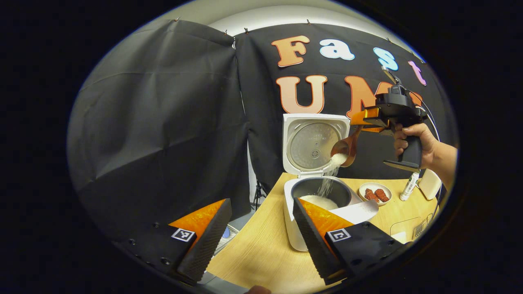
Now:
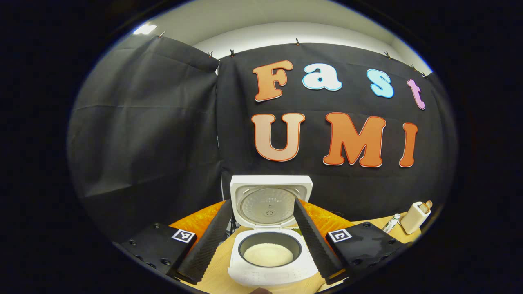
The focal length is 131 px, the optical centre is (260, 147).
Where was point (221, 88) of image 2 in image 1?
[241, 59]
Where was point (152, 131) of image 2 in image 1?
[183, 92]
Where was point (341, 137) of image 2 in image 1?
[360, 96]
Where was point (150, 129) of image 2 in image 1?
[181, 91]
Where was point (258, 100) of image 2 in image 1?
[281, 65]
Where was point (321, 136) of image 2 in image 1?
[342, 95]
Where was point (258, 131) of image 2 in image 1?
[284, 91]
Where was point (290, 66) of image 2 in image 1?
[306, 40]
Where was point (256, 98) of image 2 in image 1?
[279, 64]
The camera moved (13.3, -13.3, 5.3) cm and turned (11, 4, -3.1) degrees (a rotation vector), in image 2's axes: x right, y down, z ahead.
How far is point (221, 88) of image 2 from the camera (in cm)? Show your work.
In image 1: (241, 59)
Lens distortion: too large to triangulate
Estimated depth ≈ 90.3 cm
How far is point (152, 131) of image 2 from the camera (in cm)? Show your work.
In image 1: (183, 92)
Lens distortion: too large to triangulate
Estimated depth ≈ 47.6 cm
